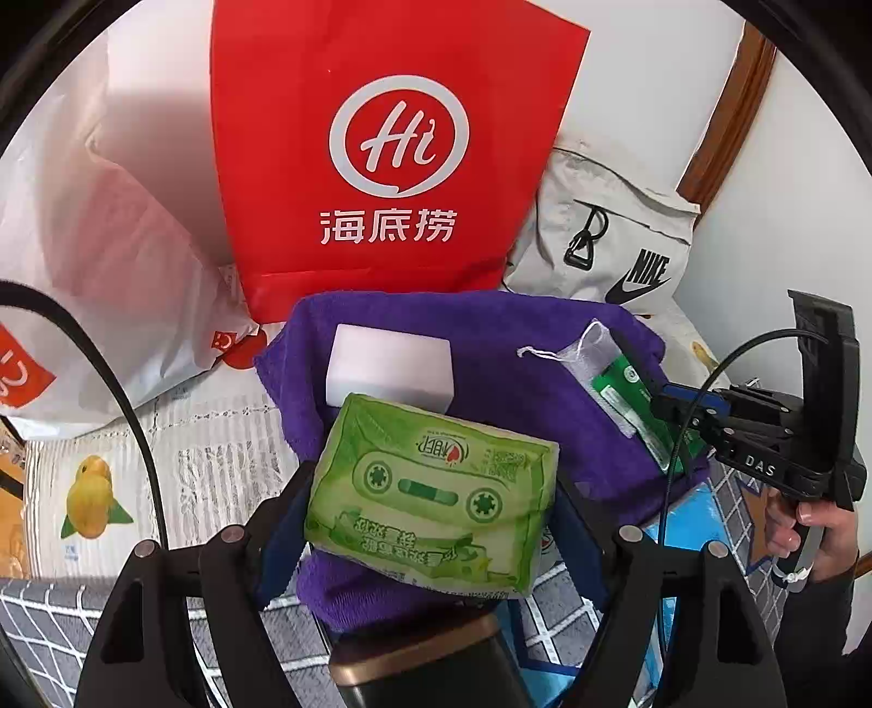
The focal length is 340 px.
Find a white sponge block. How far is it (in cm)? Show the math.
Pixel: (390, 371)
Endpoints: (328, 364), (452, 373)
Size in the image = √((452 - 328)² + (373 - 364)²) = 124 px
Physical size ≈ 8.1 cm
Depth = focal length × physical size / size in the image = 340 × 8.1 / 124 = 22.2 cm
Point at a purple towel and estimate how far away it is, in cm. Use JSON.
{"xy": [491, 349], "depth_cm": 28.6}
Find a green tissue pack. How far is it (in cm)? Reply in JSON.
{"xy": [436, 485], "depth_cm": 9.3}
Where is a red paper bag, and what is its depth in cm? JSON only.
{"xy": [382, 153], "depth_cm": 16.8}
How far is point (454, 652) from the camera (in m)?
0.107
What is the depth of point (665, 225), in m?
0.309
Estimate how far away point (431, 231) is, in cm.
22.9
